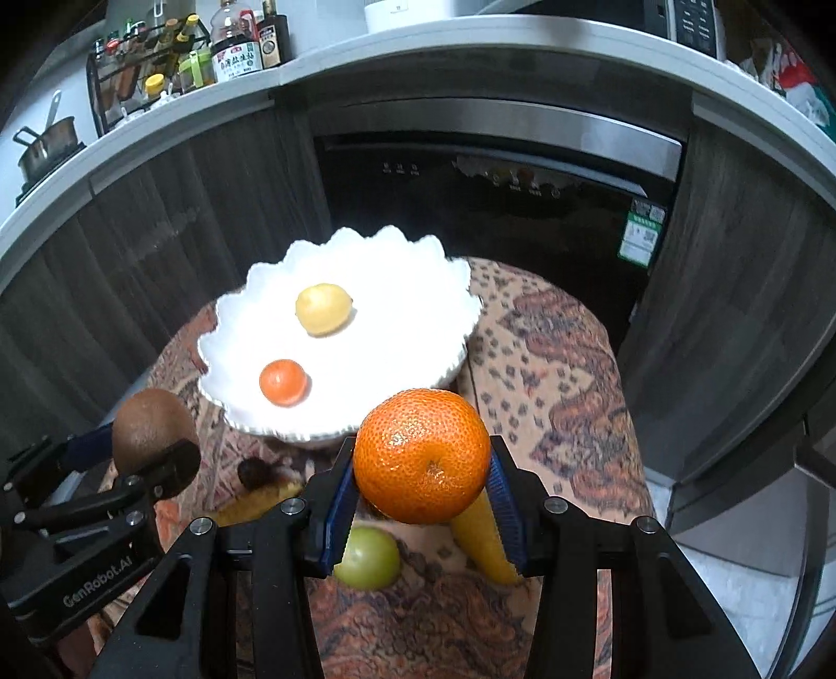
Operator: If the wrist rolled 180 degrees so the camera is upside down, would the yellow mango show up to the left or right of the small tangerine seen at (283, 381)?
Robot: left
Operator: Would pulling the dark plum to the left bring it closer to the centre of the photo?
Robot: no
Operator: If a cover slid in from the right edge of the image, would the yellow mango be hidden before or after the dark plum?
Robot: before
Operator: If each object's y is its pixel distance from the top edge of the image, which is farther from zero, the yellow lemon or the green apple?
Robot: the green apple
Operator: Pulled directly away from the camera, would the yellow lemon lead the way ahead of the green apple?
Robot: yes
